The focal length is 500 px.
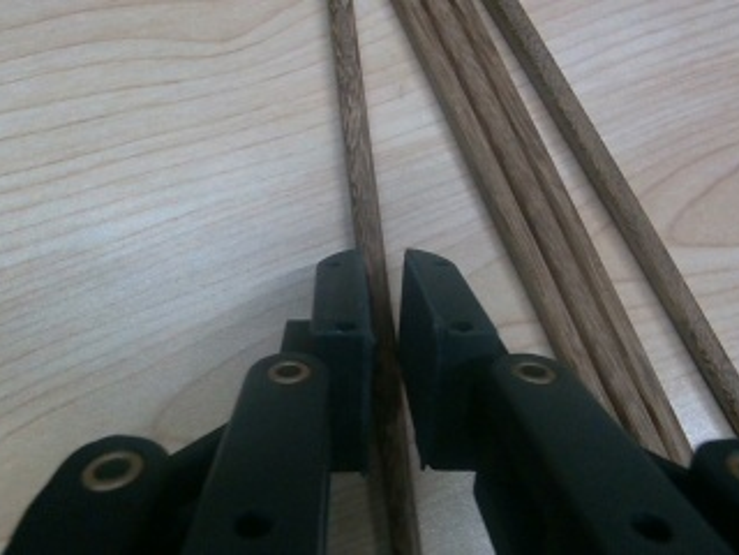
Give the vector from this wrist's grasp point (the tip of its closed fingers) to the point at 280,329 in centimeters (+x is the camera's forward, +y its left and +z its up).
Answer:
(-0.2, 2.2, -0.5)

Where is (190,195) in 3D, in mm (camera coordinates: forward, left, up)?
(120, 44, 20)

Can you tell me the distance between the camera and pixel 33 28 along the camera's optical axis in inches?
5.22

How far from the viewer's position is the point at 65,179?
0.119 meters

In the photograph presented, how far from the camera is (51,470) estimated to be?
98mm

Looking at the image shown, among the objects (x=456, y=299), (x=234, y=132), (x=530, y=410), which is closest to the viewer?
(x=530, y=410)

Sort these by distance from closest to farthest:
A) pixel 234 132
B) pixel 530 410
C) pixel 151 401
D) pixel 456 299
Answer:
1. pixel 530 410
2. pixel 456 299
3. pixel 151 401
4. pixel 234 132

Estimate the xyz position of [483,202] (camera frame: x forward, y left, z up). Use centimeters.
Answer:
(12.6, -2.8, 1.9)

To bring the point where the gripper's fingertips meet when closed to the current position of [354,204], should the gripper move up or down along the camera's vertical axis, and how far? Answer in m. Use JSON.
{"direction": "up", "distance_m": 0.024}

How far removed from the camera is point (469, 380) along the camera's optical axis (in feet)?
0.251

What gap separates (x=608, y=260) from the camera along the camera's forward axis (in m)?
0.124

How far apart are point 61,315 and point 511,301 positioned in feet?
0.338

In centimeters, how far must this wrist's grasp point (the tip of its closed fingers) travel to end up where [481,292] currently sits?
2.4

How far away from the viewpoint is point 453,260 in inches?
4.73

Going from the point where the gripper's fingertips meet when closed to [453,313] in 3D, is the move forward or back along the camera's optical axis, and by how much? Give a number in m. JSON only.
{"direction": "back", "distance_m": 0.033}

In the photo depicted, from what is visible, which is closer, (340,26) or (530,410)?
(530,410)

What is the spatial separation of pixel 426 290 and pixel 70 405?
80 millimetres

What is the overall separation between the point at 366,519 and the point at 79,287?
0.081 metres

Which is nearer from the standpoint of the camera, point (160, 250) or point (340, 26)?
point (160, 250)

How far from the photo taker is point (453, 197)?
0.126 meters

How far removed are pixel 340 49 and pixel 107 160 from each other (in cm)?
6.8

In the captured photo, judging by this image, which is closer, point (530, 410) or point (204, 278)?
point (530, 410)

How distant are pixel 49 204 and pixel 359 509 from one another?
10.1 cm

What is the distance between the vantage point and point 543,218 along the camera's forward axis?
0.124 metres

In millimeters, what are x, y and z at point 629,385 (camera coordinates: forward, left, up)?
(113, -56, -23)

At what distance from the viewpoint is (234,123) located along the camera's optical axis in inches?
5.02
